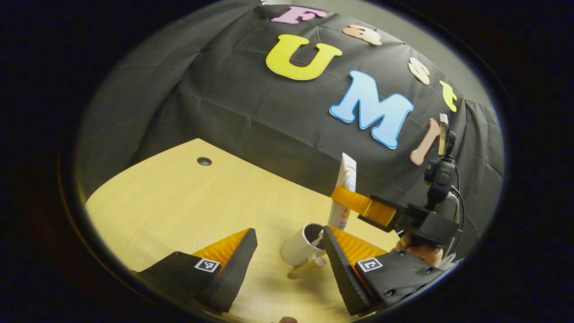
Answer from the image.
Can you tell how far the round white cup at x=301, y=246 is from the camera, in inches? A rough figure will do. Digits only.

9

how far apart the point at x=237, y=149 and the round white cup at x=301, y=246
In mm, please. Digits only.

574

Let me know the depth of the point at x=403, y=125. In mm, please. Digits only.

552

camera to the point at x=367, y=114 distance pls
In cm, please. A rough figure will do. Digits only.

57

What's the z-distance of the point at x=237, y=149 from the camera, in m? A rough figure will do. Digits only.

0.67

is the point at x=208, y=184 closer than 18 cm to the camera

no

